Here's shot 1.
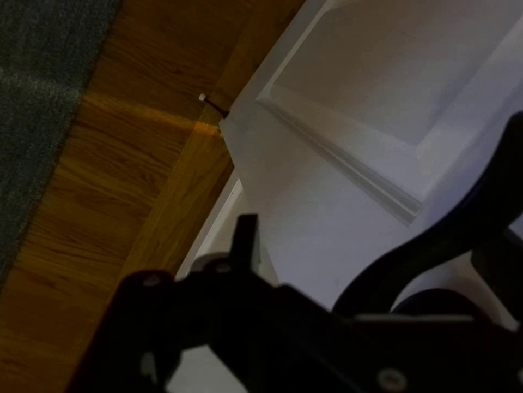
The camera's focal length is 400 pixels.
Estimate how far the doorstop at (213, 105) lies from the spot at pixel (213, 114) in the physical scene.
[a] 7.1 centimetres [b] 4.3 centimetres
b
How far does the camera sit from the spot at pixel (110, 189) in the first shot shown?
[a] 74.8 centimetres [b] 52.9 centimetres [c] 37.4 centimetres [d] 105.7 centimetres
d
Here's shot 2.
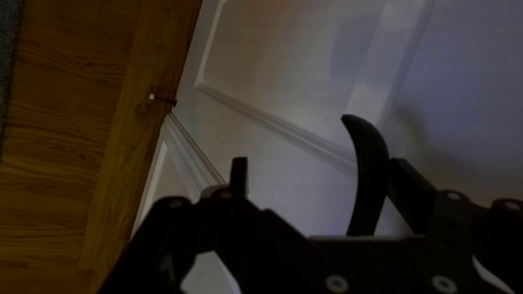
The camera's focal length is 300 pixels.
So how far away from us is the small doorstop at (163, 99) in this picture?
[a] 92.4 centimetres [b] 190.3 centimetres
a
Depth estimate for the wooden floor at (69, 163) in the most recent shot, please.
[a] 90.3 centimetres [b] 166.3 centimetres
a
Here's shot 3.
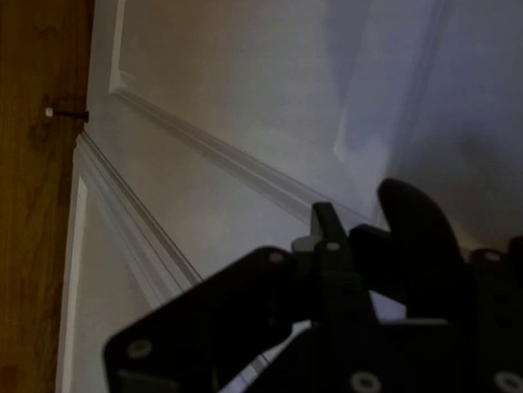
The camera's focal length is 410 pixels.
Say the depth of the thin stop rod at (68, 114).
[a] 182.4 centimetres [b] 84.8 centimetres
b
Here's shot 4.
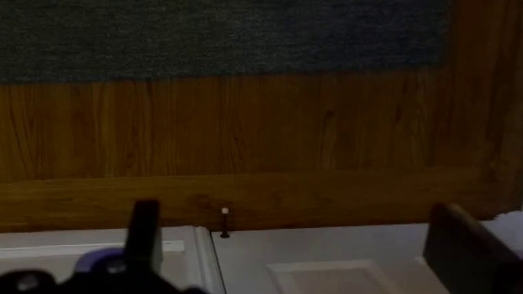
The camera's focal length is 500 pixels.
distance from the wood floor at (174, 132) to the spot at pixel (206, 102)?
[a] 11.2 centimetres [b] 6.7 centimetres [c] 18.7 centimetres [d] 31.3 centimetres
a
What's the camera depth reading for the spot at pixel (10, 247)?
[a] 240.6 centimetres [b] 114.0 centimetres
b
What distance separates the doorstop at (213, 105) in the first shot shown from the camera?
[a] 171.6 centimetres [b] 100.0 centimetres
b
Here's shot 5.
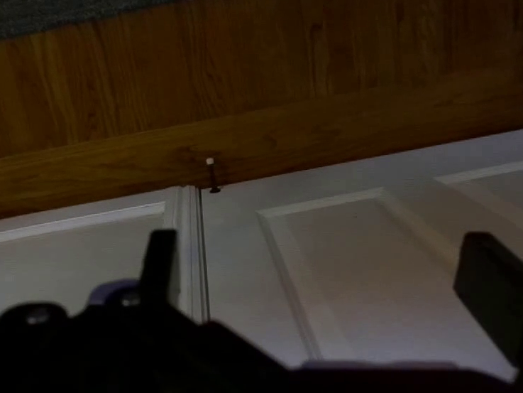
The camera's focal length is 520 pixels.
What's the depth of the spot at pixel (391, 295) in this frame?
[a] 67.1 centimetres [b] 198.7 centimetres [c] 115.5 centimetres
a
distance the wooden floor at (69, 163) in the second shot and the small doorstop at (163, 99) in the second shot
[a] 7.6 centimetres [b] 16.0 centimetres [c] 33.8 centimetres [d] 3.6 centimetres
c
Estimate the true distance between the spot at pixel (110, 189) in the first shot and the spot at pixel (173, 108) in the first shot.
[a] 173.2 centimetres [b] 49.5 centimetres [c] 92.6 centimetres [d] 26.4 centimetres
d
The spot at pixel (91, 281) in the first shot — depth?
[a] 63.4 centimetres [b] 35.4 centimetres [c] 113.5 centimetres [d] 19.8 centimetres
c
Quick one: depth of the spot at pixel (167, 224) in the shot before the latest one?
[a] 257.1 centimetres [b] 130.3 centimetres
b
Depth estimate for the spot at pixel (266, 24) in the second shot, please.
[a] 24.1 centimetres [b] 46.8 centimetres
b
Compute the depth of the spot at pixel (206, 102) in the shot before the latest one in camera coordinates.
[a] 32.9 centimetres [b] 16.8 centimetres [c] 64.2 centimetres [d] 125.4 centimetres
d
